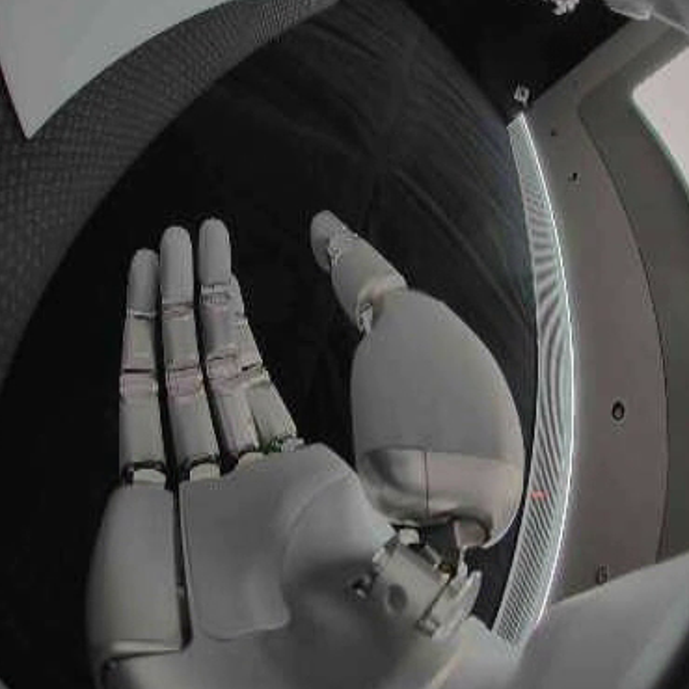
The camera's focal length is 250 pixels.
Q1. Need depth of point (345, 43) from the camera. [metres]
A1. 0.862 m, roughly.

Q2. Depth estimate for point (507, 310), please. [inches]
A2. It's 50.7 in away.

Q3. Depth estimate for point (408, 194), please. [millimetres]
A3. Somewhere near 930 mm.

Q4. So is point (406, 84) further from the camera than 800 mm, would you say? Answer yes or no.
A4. Yes.

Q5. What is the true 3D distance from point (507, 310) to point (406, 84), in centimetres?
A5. roughly 114.7 cm

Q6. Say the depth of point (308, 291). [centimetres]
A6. 65.7 cm.

